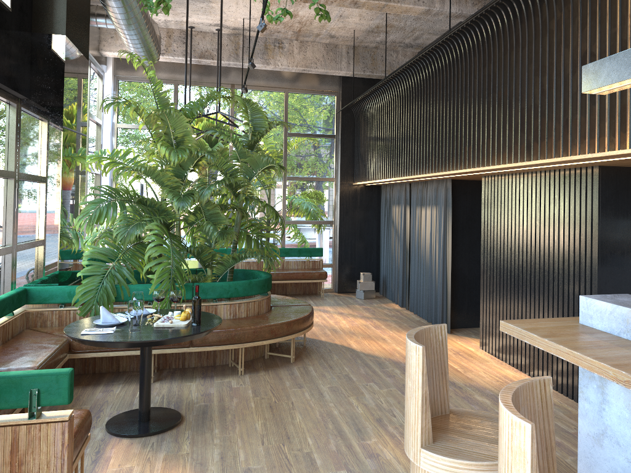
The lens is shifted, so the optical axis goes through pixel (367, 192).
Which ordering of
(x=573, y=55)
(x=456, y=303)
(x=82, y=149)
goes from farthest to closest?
(x=456, y=303) → (x=82, y=149) → (x=573, y=55)

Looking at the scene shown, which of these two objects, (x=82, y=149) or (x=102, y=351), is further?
(x=82, y=149)

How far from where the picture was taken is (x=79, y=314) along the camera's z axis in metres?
5.04

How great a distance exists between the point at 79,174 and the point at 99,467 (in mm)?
3540

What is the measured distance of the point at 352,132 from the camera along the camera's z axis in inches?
404

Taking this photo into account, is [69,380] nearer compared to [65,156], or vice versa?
[69,380]

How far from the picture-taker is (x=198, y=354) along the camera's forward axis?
18.1ft

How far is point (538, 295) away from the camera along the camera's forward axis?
17.3 feet

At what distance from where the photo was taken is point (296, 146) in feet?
33.5

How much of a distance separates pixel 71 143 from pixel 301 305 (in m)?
3.04

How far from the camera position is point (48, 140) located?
17.3ft

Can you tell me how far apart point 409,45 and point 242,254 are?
5.24 metres

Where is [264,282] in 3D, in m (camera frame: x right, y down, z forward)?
(-1.13, 0.98, 5.96)

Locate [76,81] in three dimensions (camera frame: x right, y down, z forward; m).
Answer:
(-3.08, -1.18, 5.78)

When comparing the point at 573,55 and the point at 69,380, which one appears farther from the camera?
the point at 573,55

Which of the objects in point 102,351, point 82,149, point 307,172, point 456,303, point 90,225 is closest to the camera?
point 102,351

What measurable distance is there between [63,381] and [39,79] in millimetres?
3717

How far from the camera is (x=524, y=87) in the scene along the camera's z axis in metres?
4.73

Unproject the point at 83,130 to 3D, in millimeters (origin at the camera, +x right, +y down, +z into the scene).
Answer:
(-3199, -704, 6156)

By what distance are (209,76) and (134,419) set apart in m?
6.81

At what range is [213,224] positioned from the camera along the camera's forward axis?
615 centimetres

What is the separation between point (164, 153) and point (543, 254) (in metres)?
4.12

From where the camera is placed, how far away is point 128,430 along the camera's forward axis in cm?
392
